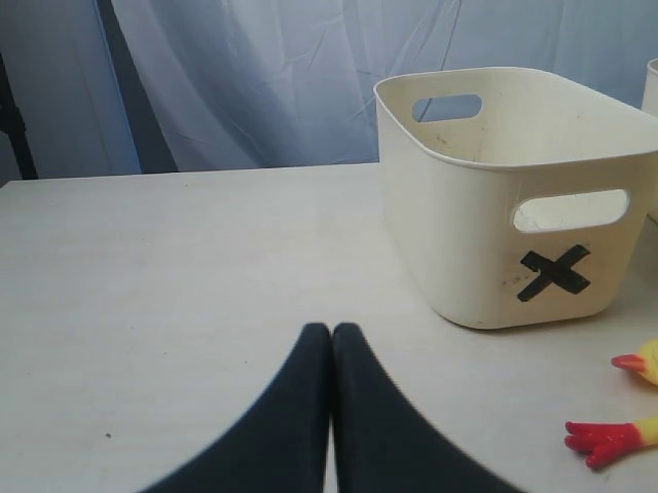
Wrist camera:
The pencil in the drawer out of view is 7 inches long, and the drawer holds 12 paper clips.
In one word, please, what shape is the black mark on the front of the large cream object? Cross
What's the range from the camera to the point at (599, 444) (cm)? 30.0 centimetres
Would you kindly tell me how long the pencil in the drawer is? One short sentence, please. The pencil is 7 inches long.
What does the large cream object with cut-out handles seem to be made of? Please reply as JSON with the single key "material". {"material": "plastic"}
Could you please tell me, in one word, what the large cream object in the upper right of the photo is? Bin
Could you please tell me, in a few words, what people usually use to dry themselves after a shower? A bath towel
